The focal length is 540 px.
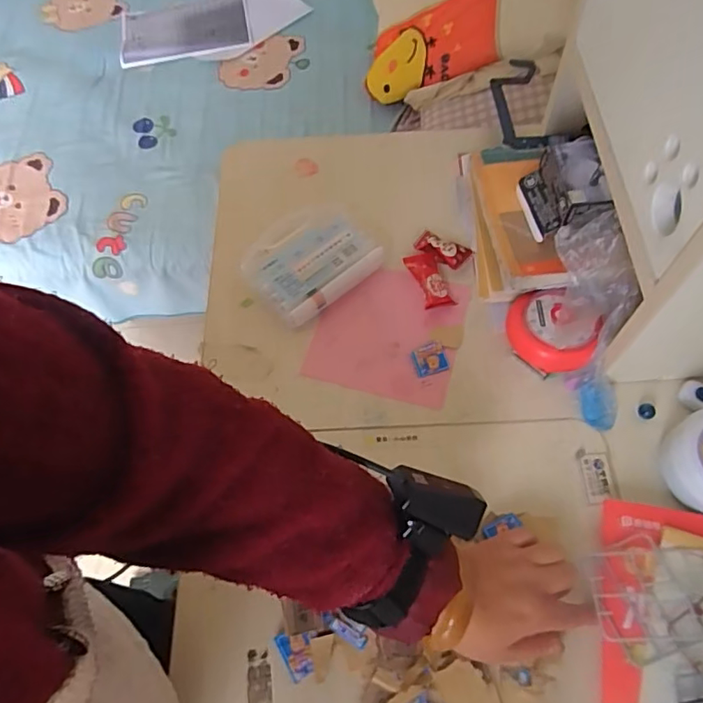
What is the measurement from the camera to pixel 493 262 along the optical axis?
566mm

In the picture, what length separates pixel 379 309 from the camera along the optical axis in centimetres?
58.6

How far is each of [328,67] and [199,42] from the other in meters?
0.308

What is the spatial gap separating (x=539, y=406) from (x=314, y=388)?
0.224 meters

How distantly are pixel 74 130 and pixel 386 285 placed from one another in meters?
0.929

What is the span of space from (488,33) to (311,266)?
0.656m

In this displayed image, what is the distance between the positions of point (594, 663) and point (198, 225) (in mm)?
925

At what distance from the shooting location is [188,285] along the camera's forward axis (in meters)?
1.054

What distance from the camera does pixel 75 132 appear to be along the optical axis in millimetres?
1161

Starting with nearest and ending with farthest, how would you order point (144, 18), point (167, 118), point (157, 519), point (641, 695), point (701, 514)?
point (157, 519) → point (641, 695) → point (701, 514) → point (167, 118) → point (144, 18)

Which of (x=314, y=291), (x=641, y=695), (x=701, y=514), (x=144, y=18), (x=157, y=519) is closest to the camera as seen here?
(x=157, y=519)

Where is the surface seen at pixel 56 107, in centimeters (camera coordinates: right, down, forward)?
(-62.7, -51.9, 118.3)

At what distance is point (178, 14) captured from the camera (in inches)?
51.07

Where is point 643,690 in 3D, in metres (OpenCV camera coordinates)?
(0.221, 0.257, 0.405)

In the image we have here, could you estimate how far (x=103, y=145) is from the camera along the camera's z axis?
1.147m

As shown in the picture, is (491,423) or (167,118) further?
(167,118)

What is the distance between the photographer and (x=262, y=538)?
0.300 m

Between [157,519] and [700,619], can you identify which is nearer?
[157,519]

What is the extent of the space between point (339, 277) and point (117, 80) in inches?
36.46

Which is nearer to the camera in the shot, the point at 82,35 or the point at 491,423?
the point at 491,423

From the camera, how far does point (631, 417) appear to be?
1.712 ft

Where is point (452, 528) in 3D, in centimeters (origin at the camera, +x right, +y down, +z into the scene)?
(6.9, 12.1, 37.0)

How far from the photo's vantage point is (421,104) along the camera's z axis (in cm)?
104.6
